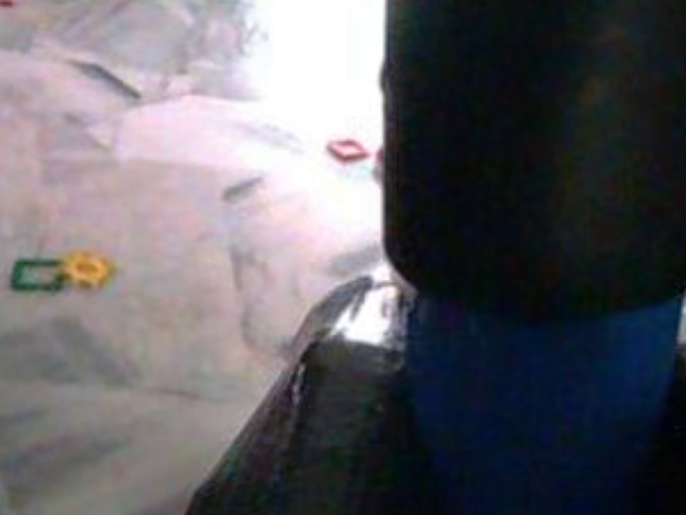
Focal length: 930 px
nearest pick (the surface at (564, 475), the surface at (99, 279)) - The surface at (564, 475)
distance from camera to the surface at (119, 288) - 140.1 centimeters
farther of the surface at (623, 313) and the surface at (254, 306) - The surface at (254, 306)
the surface at (254, 306)–the surface at (657, 427) distance - 135.1 centimeters
direct distance the surface at (623, 313)–the surface at (99, 279) - 140.0 centimeters
distance from camera to the surface at (657, 427) - 6.9 centimeters
